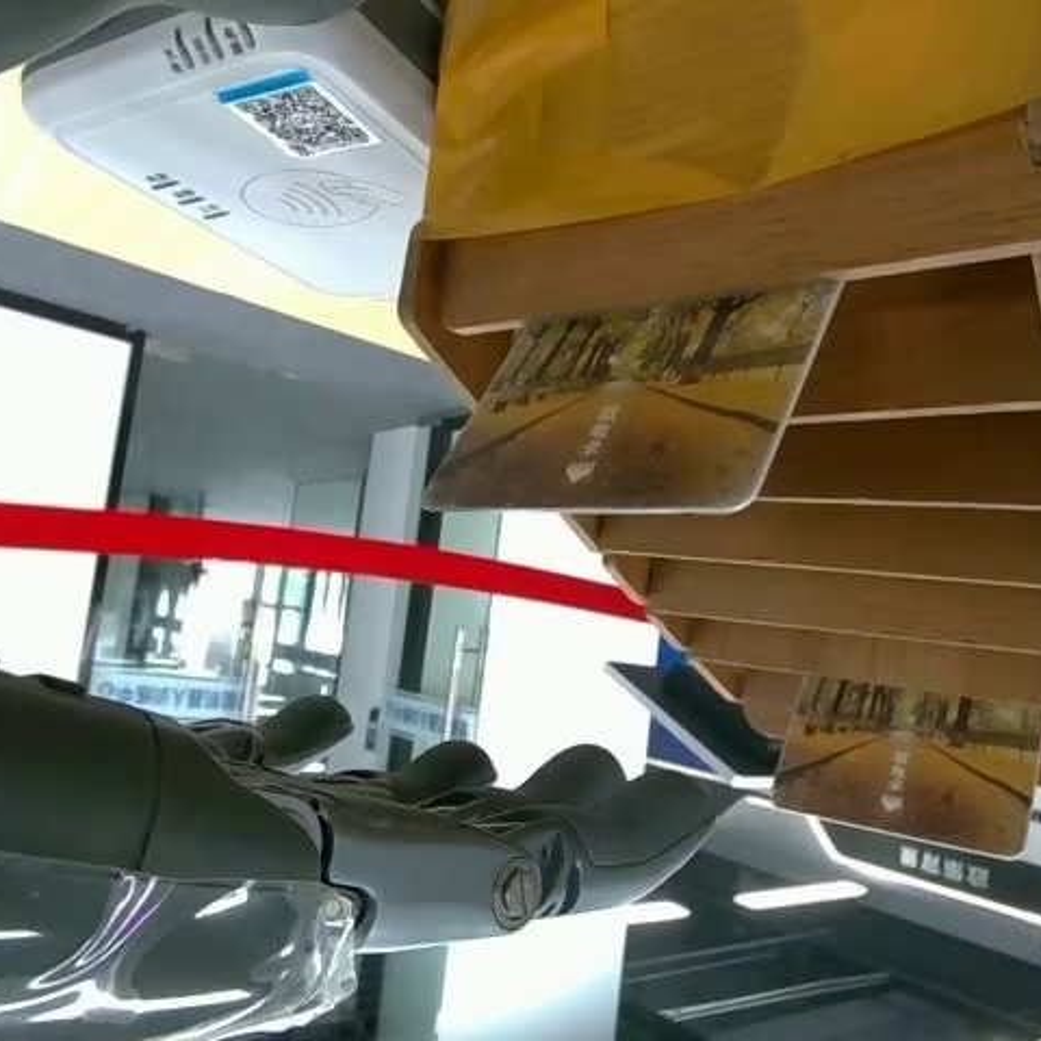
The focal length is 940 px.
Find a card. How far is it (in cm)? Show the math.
Pixel: (905, 760)
Edge pixels: (895, 831), (925, 693)
Size in pixels = sqrt((925 - 895)^2 + (831 - 693)^2) = 141 px
Actual size ≈ 3.2 cm
Distance = focal length * actual size / size in pixels = 940 * 3.2 / 141 = 21.3 cm
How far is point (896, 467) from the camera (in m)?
0.156
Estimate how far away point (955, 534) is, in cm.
17.0
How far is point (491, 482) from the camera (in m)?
0.132
